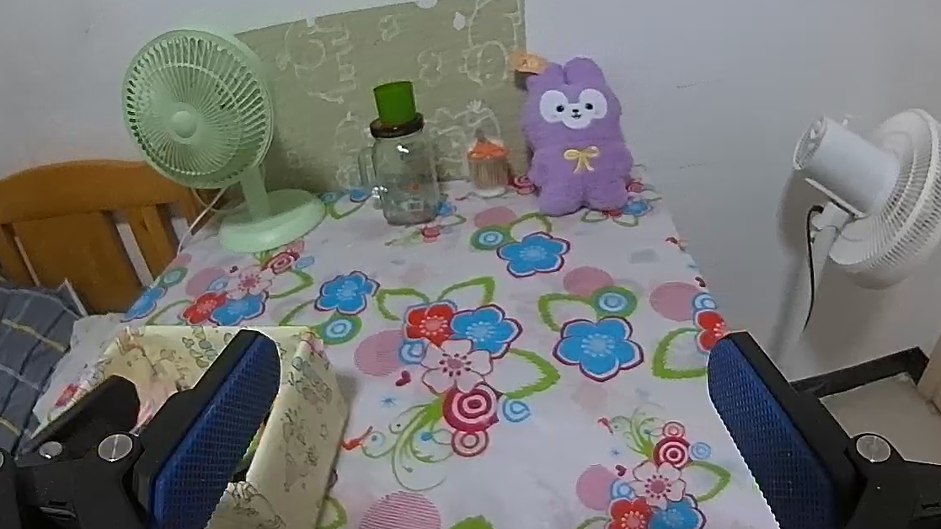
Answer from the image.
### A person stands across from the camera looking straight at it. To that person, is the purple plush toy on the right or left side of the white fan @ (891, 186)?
Right

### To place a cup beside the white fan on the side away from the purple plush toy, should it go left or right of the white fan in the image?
Right

